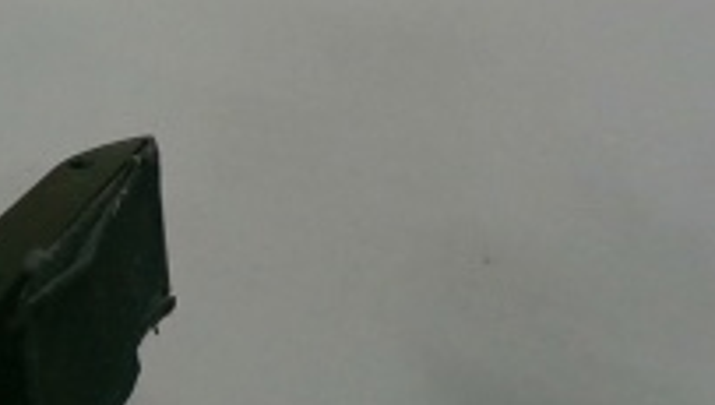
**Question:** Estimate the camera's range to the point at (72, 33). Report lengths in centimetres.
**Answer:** I'd say 19.2 centimetres.

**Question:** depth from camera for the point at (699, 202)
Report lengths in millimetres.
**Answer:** Estimated at 163 millimetres.

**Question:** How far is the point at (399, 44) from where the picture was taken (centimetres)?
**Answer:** The camera is 18.7 centimetres from the point at (399, 44).

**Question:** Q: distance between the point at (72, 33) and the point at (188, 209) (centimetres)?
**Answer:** Around 6.1 centimetres.

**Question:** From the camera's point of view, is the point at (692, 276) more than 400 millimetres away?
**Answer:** no

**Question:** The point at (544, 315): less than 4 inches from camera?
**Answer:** no

